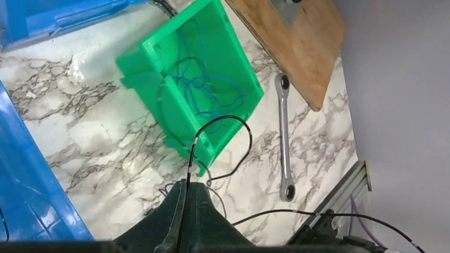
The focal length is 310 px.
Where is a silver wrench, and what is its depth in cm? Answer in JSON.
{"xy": [287, 190], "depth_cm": 59.0}
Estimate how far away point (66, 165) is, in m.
0.319
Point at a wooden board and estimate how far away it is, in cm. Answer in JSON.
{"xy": [303, 50], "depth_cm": 58.3}
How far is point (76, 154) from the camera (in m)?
0.325
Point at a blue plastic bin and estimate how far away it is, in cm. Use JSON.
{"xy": [31, 220], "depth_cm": 29.5}
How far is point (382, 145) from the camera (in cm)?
76.8
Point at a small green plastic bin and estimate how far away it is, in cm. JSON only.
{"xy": [197, 46], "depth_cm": 39.7}
